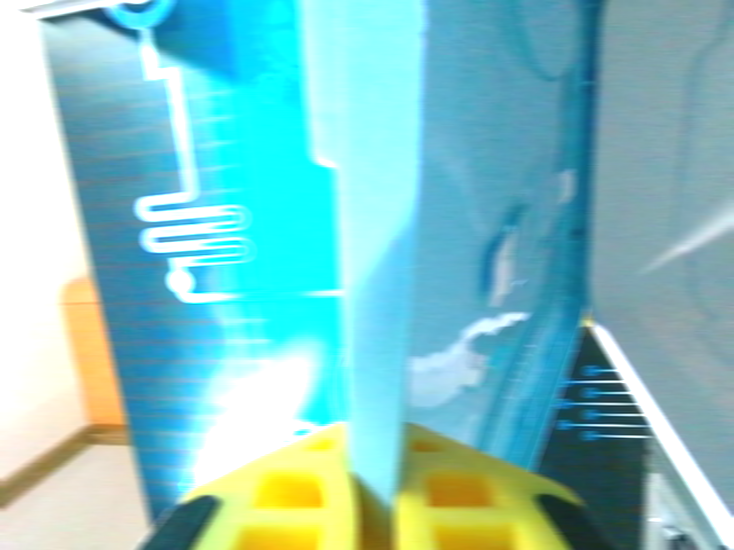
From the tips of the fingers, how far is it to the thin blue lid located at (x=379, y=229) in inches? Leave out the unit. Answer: 2.2
